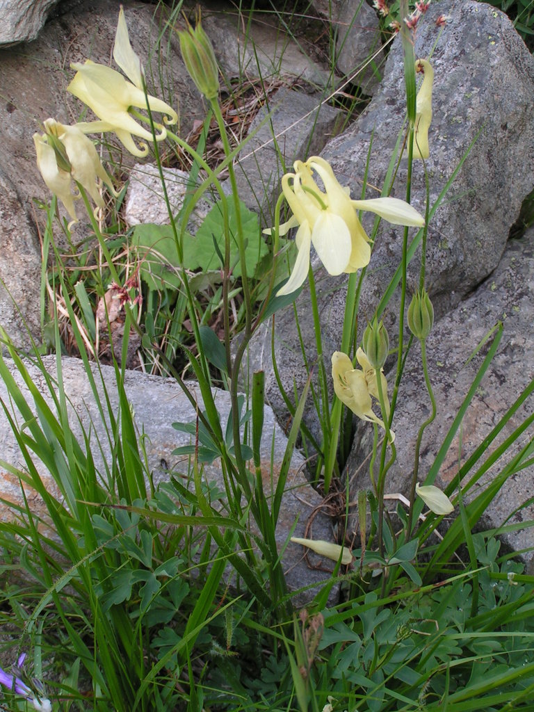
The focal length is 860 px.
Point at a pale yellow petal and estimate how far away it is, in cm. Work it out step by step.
Pixel: (423, 111)
Edge pixels: (421, 157), (425, 60)
Size in pixels = sqrt((425 - 421)^2 + (157 - 60)^2) = 97 px
Actual size: about 4.6 cm
Distance = focal length * actual size / size in pixels = 860 * 4.6 / 97 = 40.8 cm
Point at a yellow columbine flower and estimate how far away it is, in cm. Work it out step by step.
Pixel: (332, 221)
Edge pixels: (265, 230), (422, 224)
Size in pixels = sqrt((422 - 265)^2 + (230 - 224)^2) = 157 px
Actual size: about 6.7 cm
Distance = focal length * actual size / size in pixels = 860 * 6.7 / 157 = 36.7 cm
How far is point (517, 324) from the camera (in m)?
0.601
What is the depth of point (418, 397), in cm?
58.5
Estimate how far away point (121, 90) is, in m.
0.378
